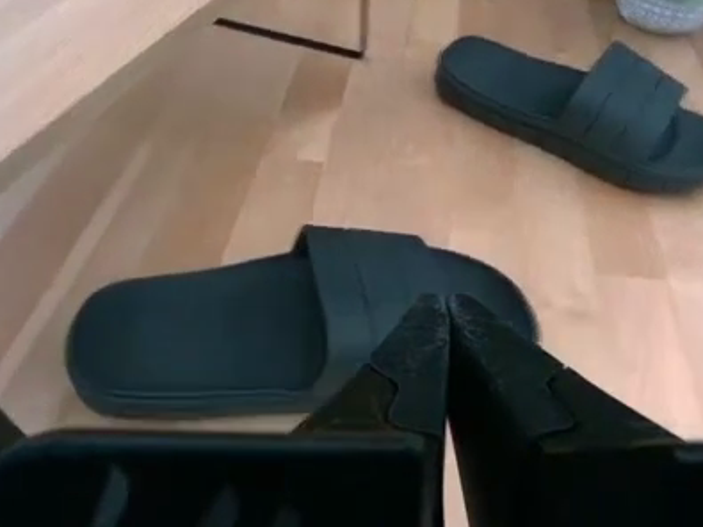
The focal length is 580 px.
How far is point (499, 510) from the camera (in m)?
0.064
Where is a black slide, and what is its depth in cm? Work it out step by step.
Location: (237, 339)
Edge pixels: (75, 387), (486, 265)
Size in the image = √((486 − 75)² + (387 − 265)²) = 429 px
Real size ≈ 22.0 cm
Distance from the camera = focal length × real size / size in the image = 580 × 22.0 / 429 = 29.7 cm
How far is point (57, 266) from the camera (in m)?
0.344
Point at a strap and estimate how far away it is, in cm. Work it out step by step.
Location: (622, 109)
Edge pixels: (581, 81), (661, 135)
Size in the image = √((661 − 581)² + (135 − 81)²) = 97 px
Real size ≈ 6.6 cm
Distance from the camera = focal length × real size / size in the image = 580 × 6.6 / 97 = 39.5 cm
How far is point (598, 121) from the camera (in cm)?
40.7
